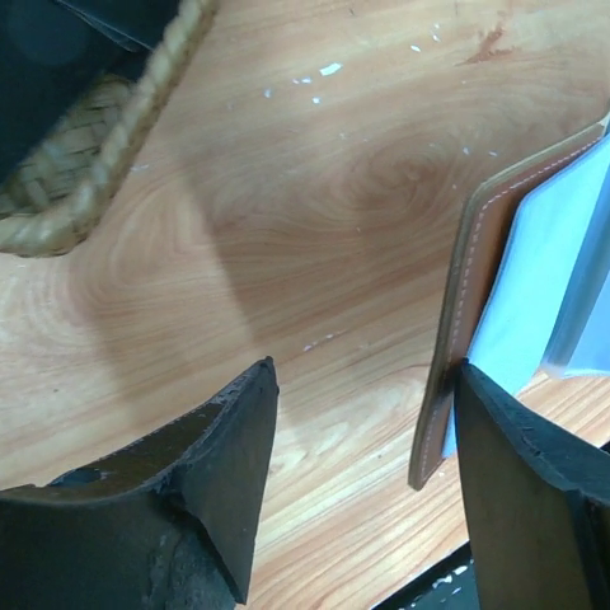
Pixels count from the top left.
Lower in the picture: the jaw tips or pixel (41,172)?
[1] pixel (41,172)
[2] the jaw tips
2
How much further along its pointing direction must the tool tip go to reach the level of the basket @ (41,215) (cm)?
0.7 cm
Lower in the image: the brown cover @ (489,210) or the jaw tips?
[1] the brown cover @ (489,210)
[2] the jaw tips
2
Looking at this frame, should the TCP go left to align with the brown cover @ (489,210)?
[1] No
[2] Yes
1
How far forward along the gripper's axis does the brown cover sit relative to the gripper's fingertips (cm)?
1.8 cm
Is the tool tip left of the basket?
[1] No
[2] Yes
1
